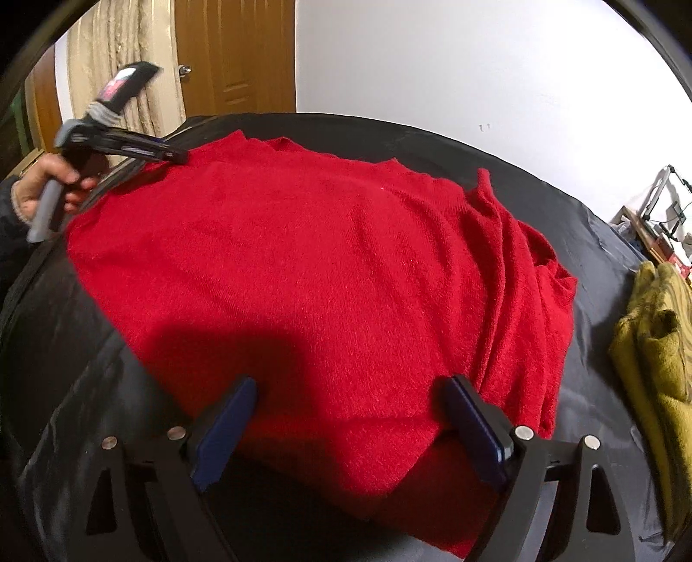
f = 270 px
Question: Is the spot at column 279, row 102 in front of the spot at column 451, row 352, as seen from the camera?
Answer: no

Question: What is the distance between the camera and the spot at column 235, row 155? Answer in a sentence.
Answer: The spot at column 235, row 155 sits about 239 mm away.

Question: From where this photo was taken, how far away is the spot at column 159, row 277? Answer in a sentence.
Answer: Its depth is about 124 mm.

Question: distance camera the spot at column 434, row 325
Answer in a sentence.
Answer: Its depth is about 114 mm.

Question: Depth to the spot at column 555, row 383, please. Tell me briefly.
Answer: Depth: 100 mm.

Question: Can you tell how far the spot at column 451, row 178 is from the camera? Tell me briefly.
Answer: Looks like 260 mm.

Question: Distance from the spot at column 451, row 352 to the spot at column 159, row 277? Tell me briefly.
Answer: About 155 mm, straight-line.

